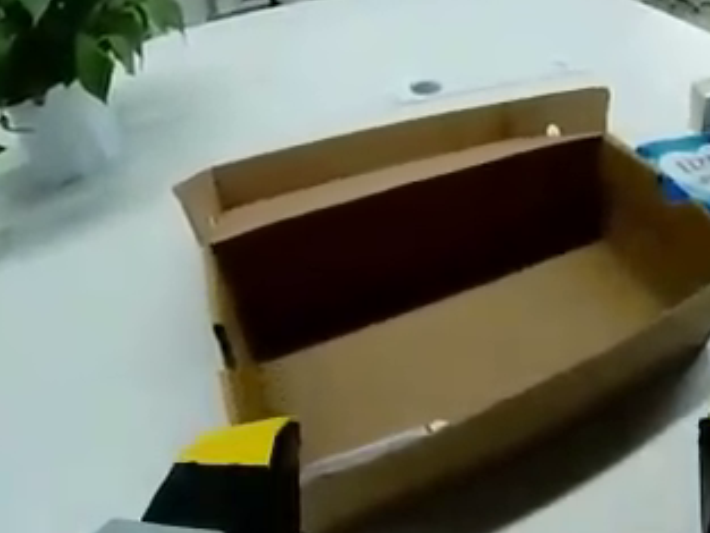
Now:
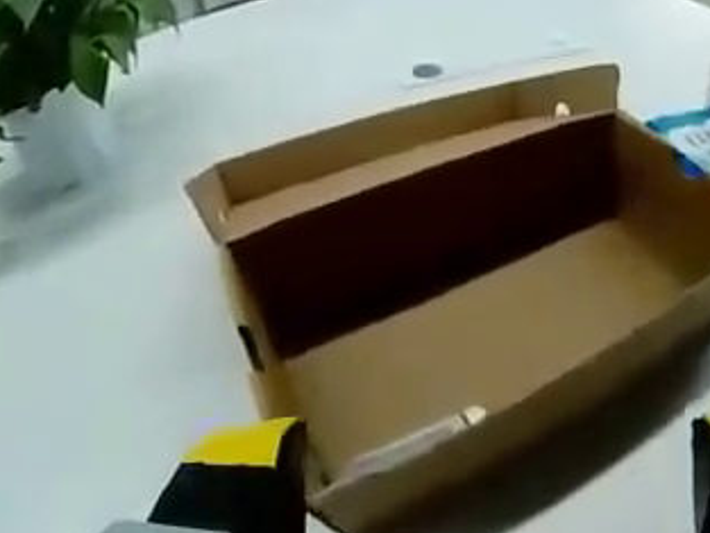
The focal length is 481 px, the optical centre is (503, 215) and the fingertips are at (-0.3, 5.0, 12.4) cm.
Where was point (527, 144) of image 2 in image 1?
[512, 162]
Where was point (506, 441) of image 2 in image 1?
[467, 453]
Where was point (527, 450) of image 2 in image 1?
[492, 462]
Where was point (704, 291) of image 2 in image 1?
[682, 314]
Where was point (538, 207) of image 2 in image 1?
[522, 225]
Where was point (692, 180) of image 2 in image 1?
[675, 205]
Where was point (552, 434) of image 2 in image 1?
[520, 448]
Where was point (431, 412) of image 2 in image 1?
[401, 421]
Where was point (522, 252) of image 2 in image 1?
[505, 269]
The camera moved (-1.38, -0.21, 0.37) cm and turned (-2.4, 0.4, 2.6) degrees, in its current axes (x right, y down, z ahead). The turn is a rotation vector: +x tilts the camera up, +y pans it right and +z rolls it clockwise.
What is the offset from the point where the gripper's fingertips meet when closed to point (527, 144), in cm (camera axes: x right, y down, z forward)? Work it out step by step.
In image 1: (512, 162)
Lens distortion: small
Corrected for the turn = (512, 162) rotated by (2.4, -0.4, -2.6) degrees = (506, 141)
Disparity in x = 506 - 527 = -21 px
Pixels from centre = 506 - 503 = 3 px
Depth = (focal length · move right - pixels from centre · move ahead) / disparity = (481 · (-1.38) - 3 · 0.37) / (-21) = (-663.78 - 1.11) / (-21) = -664.89 / (-21) = 31.7 cm
Right of the camera = (x - centre x) · depth / focal length = (527 - 503) · 31.7 / 481 = 1.6 cm
Down from the camera = (y - centre y) · depth / focal length = (144 - 215) · 31.7 / 481 = -4.7 cm
Offset = (right, down, depth) - fingertips = (1.6, -4.7, 31.7) - (-0.3, 5.0, 12.4) = (1.9, -9.7, 19.3) cm
Would closing now pinch that exact spot? no
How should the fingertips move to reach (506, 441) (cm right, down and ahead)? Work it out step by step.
In image 1: (467, 453)
Lens distortion: too large to triangulate
Depth ≈ 20.4 cm
Right of the camera ≈ 0.2 cm
Down from the camera ≈ 10.4 cm
Offset = (right, down, depth) - fingertips = (0.2, 10.4, 20.4) - (-0.3, 5.0, 12.4) = (0.5, 5.4, 8.0) cm
Would closing now pinch that exact spot? no
